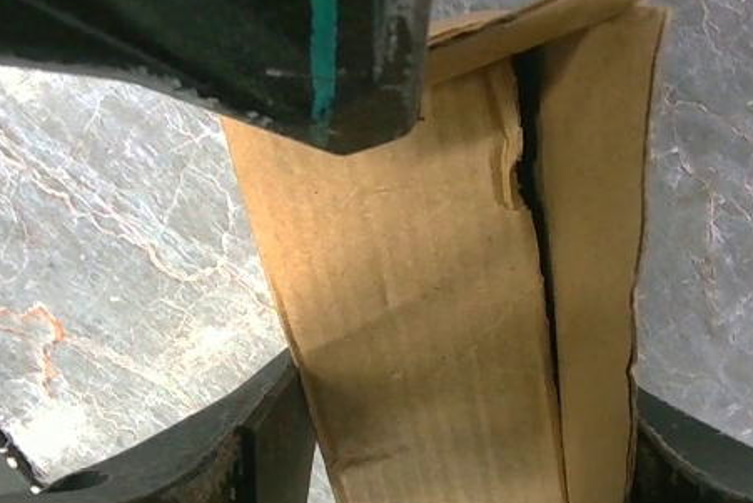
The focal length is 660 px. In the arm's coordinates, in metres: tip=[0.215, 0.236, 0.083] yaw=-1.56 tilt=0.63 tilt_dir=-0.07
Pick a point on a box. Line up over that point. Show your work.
Box: pixel (453, 264)
Going straight down, the gripper lands at: (438, 355)
Gap right in the picture ≈ 0.001 m
Gap up in the picture ≈ 0.028 m
Picture right, in the arm's axes = (cos(yaw), sin(yaw)) = (cos(-1.56), sin(-1.56)) = (0.011, -1.000)
Picture up, in the arm's axes = (-sin(yaw), cos(yaw)) = (1.000, 0.011)
Move = gap right × picture right + gap up × picture up = 0.001 × (0.011, -1.000) + 0.028 × (1.000, 0.011) = (0.028, -0.001) m
Goal = tip + move = (0.215, 0.236) + (0.028, -0.001) = (0.243, 0.235) m
Distance to move = √(0.028² + (-0.001)²) = 0.028 m
Already lined up (within 0.02 m)? 0.028 ≥ 0.02, so no
